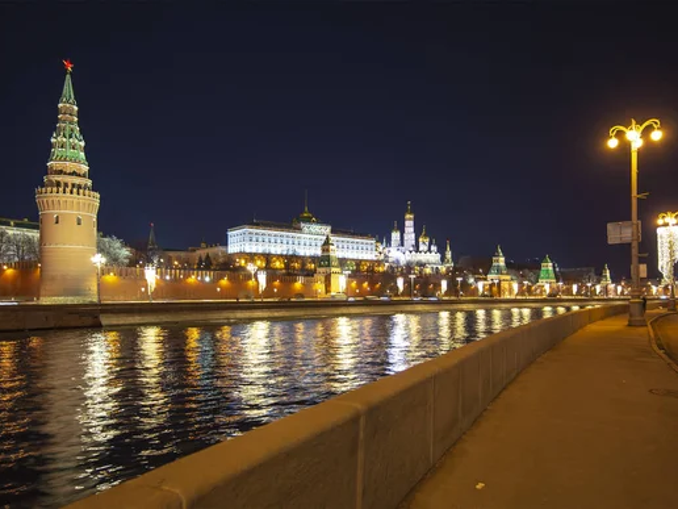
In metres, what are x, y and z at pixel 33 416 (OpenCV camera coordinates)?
(-6.21, 3.29, 12.15)

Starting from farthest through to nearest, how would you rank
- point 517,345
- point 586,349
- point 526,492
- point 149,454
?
1. point 586,349
2. point 517,345
3. point 149,454
4. point 526,492

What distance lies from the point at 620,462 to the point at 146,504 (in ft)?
16.5

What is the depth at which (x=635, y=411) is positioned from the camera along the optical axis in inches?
318

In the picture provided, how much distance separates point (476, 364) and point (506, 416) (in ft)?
2.97

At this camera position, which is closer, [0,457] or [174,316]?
[0,457]

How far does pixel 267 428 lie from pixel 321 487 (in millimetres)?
454

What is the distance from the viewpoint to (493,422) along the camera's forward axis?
7.46m

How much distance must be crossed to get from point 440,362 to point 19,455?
276 inches

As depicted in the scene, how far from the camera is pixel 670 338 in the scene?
21201mm

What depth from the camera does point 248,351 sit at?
24.0m

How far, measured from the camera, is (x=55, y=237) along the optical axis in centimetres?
6219

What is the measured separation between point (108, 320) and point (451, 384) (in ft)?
114

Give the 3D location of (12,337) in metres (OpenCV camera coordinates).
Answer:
(-16.35, 4.16, 29.95)

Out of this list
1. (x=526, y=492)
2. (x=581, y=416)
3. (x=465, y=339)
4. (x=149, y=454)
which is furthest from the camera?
(x=465, y=339)

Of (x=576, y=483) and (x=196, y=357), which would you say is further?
(x=196, y=357)

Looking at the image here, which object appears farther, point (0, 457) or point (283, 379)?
point (283, 379)

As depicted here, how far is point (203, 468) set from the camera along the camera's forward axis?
2.66 m

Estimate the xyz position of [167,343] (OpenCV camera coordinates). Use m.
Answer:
(-7.83, 4.10, 27.12)

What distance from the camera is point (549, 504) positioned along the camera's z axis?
4621 millimetres

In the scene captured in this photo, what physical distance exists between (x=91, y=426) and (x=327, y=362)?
33.9 ft

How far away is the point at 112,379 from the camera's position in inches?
663

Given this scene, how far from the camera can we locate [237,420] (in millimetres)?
11490
